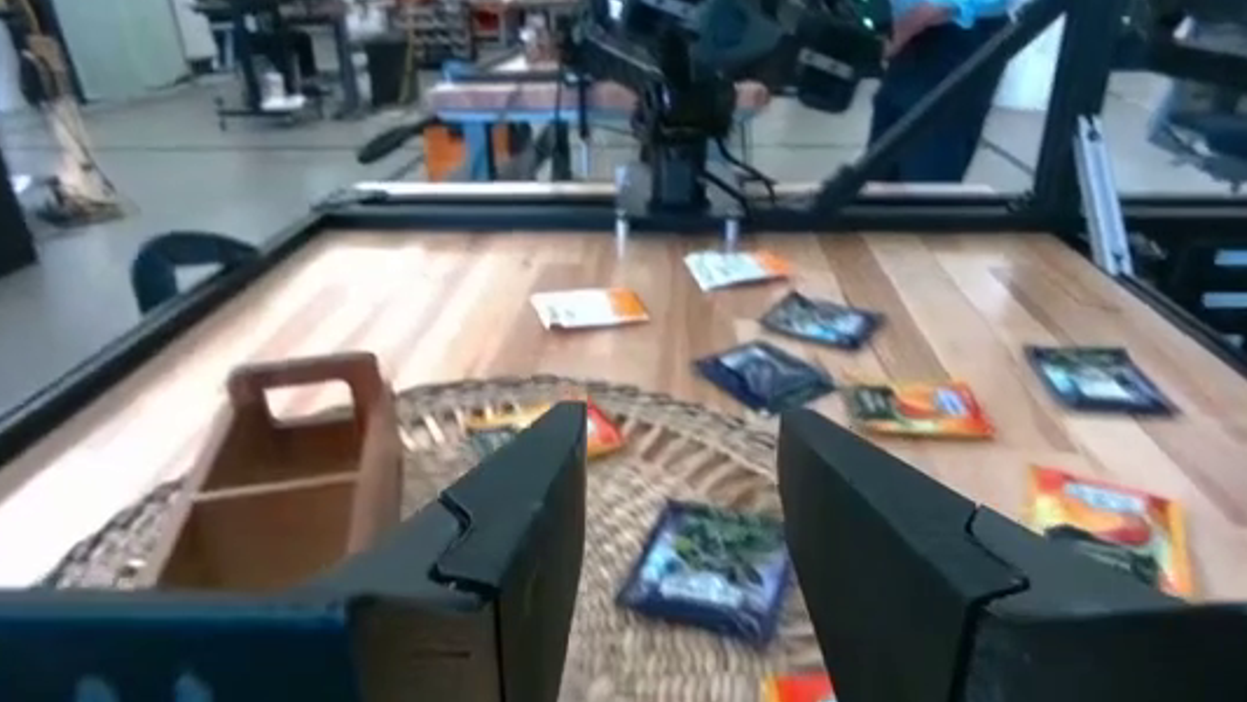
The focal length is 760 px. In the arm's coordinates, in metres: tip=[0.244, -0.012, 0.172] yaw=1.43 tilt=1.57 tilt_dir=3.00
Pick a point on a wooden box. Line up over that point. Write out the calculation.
Wooden box: pixel (288, 504)
Where the gripper would land: below the picture
Error right in the picture ≈ -0.154 m
Error up in the picture ≈ 0.170 m
Picture right, in the arm's axes = (cos(yaw), sin(yaw)) = (cos(1.43), sin(1.43)) = (0.140, 0.990)
Picture up, in the arm's axes = (-sin(yaw), cos(yaw)) = (-0.990, 0.140)
Move = error right × picture right + error up × picture up = -0.154 × (0.140, 0.990) + 0.170 × (-0.990, 0.140) = (-0.190, -0.129) m
Target = tip + move = (0.244, -0.012) + (-0.190, -0.129) = (0.054, -0.141) m
Length of the move = √((-0.190)² + (-0.129)²) = 0.230 m
Lined up before the move (within 0.02 m)? 0.230 ≥ 0.02, so no
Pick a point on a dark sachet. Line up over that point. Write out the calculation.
Dark sachet: pixel (710, 576)
Where the gripper would land: below the picture
Error right in the picture ≈ 0.020 m
Error up in the picture ≈ 0.156 m
Picture right, in the arm's axes = (cos(yaw), sin(yaw)) = (cos(1.43), sin(1.43)) = (0.140, 0.990)
Picture up, in the arm's axes = (-sin(yaw), cos(yaw)) = (-0.990, 0.140)
Move = error right × picture right + error up × picture up = 0.020 × (0.140, 0.990) + 0.156 × (-0.990, 0.140) = (-0.152, 0.042) m
Target = tip + move = (0.244, -0.012) + (-0.152, 0.042) = (0.092, 0.030) m
Length of the move = √((-0.152)² + 0.042²) = 0.158 m
Lined up before the move (within 0.02 m)? 0.158 ≥ 0.02, so no
